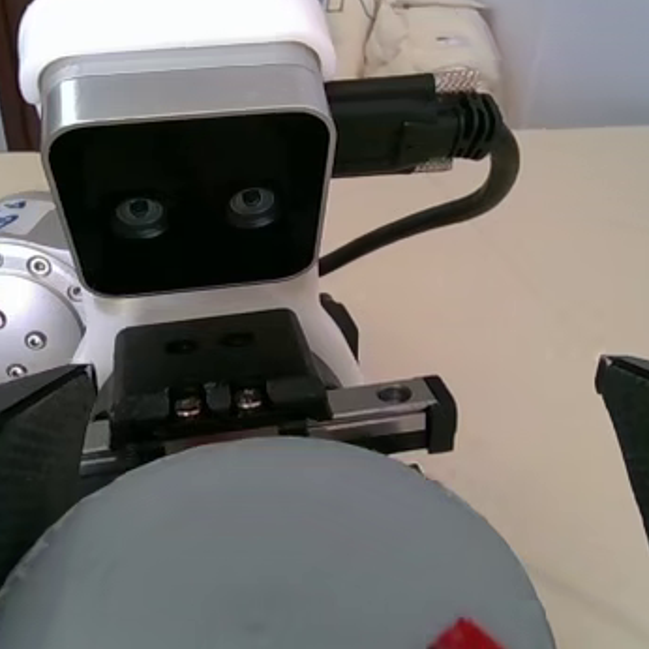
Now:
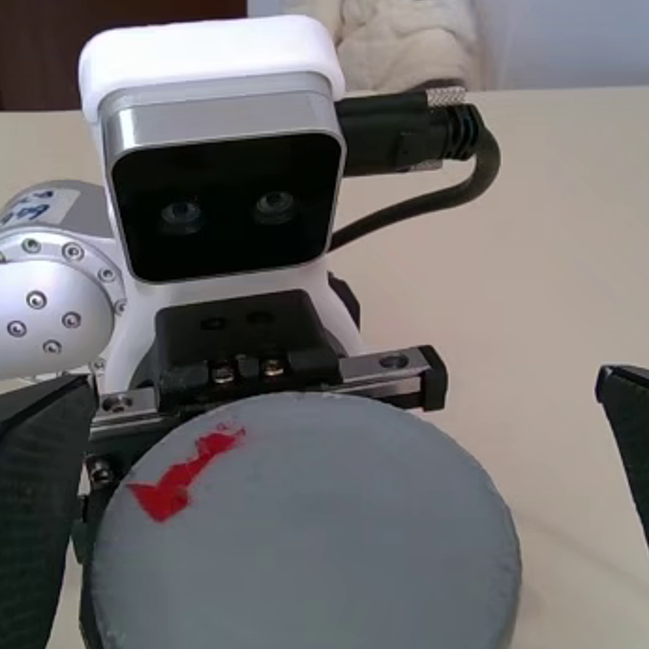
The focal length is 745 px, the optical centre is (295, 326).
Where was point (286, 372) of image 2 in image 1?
[263, 404]
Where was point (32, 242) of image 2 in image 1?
out of view
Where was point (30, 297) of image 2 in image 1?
out of view
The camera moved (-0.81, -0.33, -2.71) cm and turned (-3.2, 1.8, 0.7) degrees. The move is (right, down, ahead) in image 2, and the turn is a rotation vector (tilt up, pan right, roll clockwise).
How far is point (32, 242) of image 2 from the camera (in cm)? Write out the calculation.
Match in image 1: out of view, so can't triangulate
Estimated depth ≈ 22.0 cm
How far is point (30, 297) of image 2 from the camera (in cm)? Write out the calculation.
Match in image 1: out of view, so can't triangulate
Estimated depth ≈ 22.0 cm
